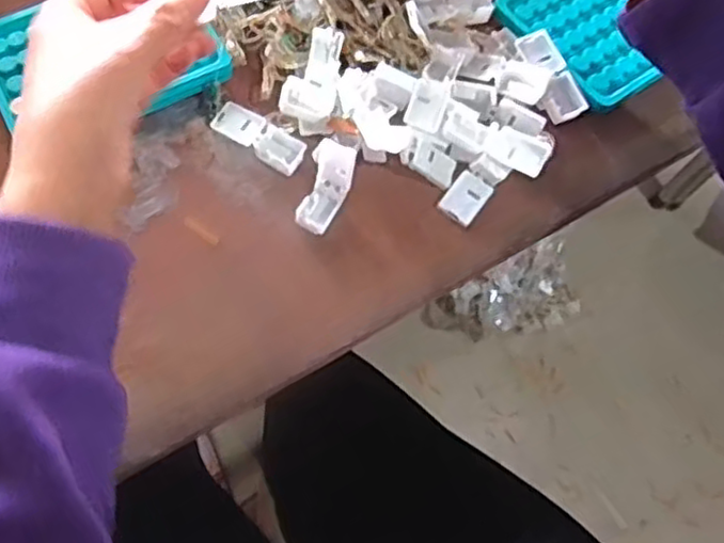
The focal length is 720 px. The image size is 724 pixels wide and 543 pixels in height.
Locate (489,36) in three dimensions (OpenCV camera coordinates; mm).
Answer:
(75, -144, 445)

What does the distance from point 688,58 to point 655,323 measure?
0.888 metres

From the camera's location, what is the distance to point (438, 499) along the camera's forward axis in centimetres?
61.2

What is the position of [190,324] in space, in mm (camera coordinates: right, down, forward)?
(-89, 27, 363)

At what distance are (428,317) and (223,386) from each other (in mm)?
819

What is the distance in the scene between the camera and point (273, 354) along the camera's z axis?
362mm

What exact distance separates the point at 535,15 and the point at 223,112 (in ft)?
0.675

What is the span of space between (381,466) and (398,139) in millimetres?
320

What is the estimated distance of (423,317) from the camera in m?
1.162

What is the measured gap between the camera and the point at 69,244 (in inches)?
10.43

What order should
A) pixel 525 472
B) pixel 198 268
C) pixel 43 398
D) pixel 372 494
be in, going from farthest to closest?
pixel 525 472, pixel 372 494, pixel 198 268, pixel 43 398

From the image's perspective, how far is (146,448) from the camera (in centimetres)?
33.8

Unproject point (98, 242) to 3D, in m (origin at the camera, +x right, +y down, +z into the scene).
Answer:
(-0.106, -0.011, 0.276)

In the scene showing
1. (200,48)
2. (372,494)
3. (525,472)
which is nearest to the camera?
(200,48)

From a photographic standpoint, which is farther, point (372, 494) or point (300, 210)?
point (372, 494)

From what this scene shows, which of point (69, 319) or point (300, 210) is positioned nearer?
point (69, 319)

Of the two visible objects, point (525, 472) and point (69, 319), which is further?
point (525, 472)

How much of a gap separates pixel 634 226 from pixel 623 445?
1.101 ft

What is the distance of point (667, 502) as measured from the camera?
1.196m

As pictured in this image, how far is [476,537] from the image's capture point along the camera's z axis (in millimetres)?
599

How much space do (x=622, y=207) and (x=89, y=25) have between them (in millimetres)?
946

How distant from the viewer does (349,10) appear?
1.382ft

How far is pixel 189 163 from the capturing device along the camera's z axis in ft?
1.297
